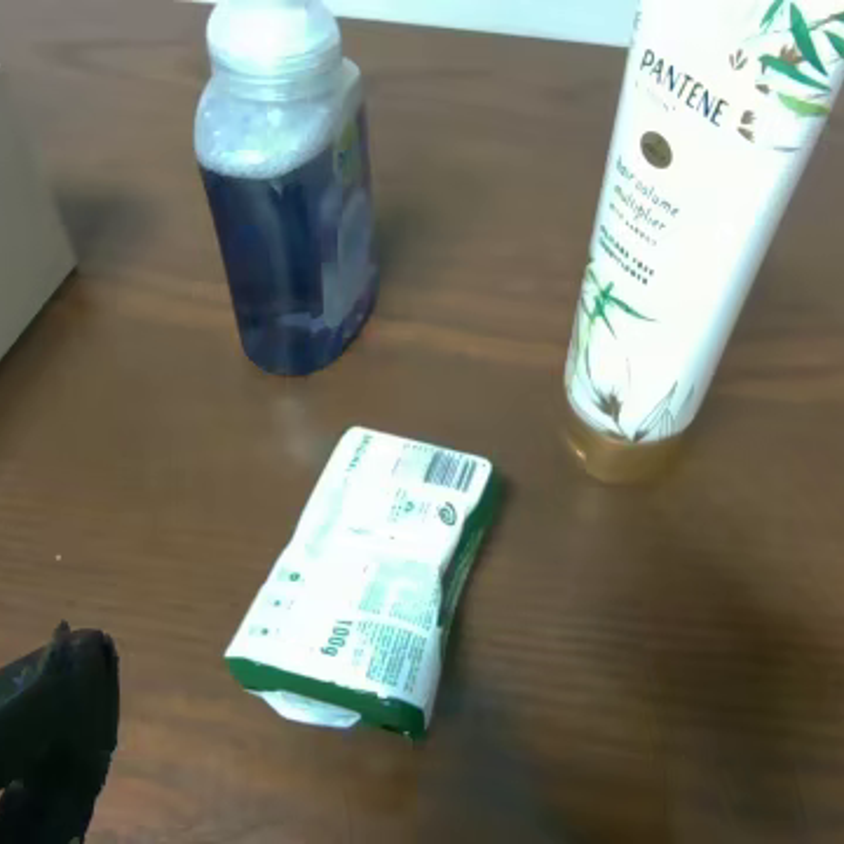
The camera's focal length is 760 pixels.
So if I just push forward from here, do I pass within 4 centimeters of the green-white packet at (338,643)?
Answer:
No
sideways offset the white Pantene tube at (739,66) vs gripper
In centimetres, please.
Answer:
5.5 centimeters right
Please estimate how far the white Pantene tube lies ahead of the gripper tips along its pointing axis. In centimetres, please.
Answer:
11.1 centimeters
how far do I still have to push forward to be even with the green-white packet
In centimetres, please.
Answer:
8.3 centimeters
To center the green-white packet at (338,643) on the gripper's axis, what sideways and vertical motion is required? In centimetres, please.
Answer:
3.8 centimeters left; 6.4 centimeters down
